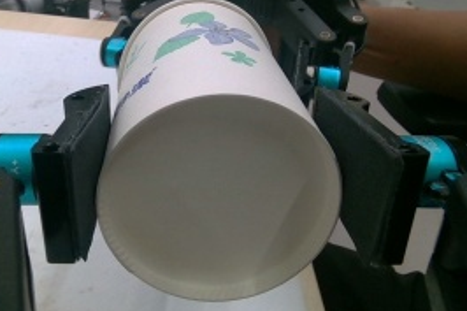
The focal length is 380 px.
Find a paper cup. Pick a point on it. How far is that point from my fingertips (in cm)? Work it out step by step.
Where the fingertips would meet: pixel (210, 135), depth ≈ 11.4 cm
Paper cup: pixel (220, 190), depth ≈ 8.2 cm
Ahead = object depth - fingertip depth = 8.2 - 11.4 = -3.2 cm
Right of the fingertips ≈ 0.0 cm
Down from the fingertips ≈ 1.0 cm
Distance = √(ahead² + right² + down²) = √((-3.2)² + 0.0² + 1.0²) = 3.4 cm
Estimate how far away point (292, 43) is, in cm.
19.7
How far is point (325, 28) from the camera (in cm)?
18.1
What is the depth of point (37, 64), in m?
0.421
